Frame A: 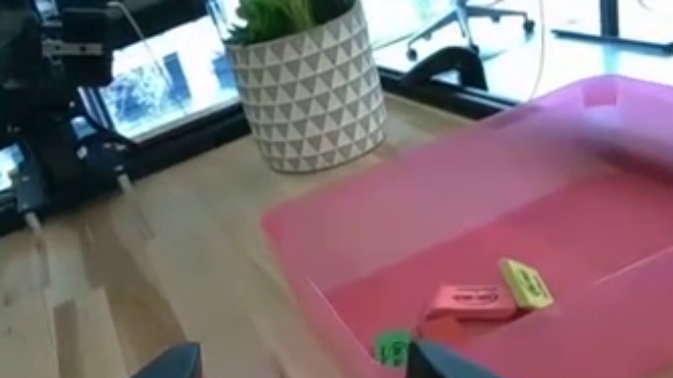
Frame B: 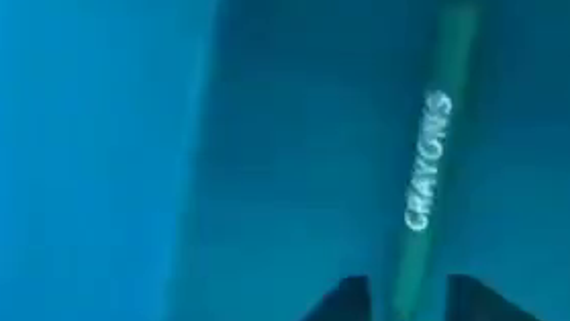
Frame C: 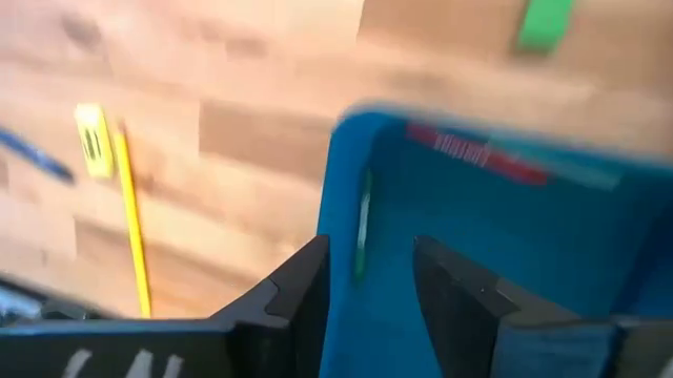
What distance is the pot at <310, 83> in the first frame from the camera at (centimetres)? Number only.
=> 58.7
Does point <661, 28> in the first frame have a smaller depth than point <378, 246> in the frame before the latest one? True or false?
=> False
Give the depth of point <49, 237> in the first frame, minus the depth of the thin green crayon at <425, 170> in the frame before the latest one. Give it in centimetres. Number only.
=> 49.8
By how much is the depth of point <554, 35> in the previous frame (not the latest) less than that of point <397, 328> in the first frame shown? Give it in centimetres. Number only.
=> 25.8
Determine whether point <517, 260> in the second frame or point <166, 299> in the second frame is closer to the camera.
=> point <517, 260> in the second frame
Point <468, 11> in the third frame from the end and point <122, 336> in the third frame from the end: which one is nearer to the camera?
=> point <122, 336> in the third frame from the end
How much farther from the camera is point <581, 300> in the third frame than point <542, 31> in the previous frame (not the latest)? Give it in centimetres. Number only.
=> 8.5
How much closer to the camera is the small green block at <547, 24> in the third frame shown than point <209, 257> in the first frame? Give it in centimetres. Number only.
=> 34.0
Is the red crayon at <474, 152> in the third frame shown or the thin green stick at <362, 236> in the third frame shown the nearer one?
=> red crayon
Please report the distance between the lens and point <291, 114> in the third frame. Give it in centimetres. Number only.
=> 22.7
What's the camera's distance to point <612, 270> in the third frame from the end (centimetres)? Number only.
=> 38.9
